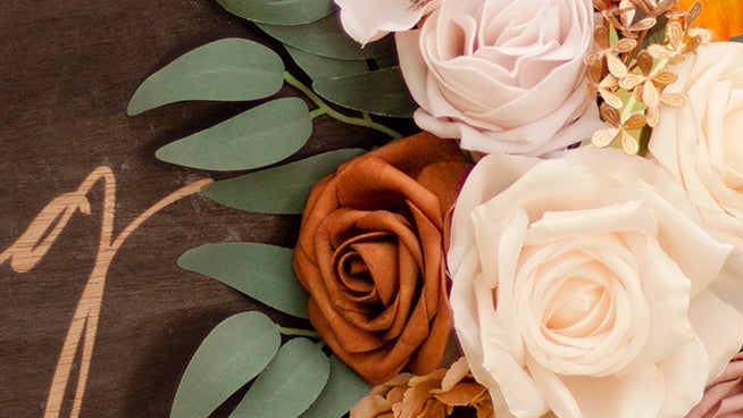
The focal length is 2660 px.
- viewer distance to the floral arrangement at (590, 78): 33.3 inches
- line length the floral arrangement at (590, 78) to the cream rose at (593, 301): 2.9 inches
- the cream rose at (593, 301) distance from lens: 32.3 inches
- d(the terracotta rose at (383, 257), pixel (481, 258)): 1.3 inches
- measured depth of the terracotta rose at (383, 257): 32.9 inches
